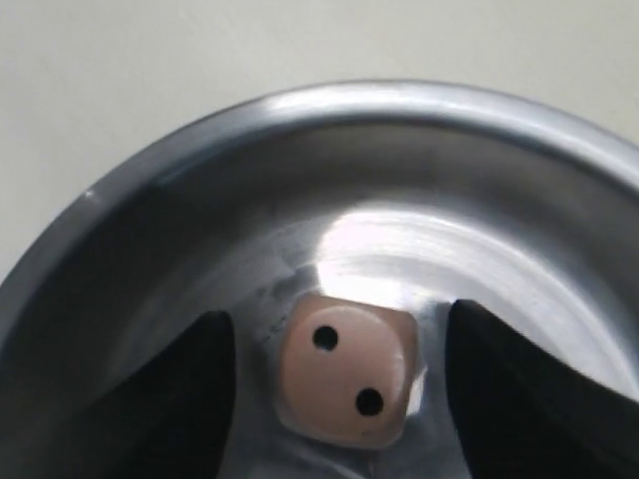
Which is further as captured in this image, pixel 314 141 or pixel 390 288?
pixel 390 288

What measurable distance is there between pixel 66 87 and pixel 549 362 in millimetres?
155

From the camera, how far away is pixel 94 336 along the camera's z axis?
0.419 ft

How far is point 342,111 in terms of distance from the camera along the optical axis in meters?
0.11

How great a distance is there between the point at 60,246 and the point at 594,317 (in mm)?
126

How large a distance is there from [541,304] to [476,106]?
0.06 meters

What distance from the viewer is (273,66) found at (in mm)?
159

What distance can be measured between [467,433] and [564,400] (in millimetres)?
35

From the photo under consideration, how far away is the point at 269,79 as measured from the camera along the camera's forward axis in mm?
159

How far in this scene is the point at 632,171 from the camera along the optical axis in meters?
0.10

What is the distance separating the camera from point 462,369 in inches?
4.12

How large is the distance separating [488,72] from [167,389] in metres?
0.12

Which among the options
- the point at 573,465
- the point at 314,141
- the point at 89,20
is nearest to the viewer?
the point at 573,465

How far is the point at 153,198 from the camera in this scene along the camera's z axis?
116mm

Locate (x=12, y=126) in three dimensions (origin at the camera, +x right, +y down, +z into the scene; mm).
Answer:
(-96, -35, 163)

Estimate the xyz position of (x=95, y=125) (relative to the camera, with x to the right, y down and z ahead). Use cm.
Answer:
(-6.9, -3.5, 16.1)

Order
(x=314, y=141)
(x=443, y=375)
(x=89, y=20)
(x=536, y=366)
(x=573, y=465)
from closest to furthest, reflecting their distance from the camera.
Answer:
(x=573, y=465) → (x=536, y=366) → (x=314, y=141) → (x=443, y=375) → (x=89, y=20)

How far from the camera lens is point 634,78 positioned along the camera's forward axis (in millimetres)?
149

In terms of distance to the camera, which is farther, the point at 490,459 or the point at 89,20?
the point at 89,20

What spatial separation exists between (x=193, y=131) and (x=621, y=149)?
87 mm

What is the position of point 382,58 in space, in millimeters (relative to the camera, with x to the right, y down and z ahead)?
(19, -55, 157)

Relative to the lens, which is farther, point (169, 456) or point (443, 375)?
point (443, 375)

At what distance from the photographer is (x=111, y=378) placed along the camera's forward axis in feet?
0.45
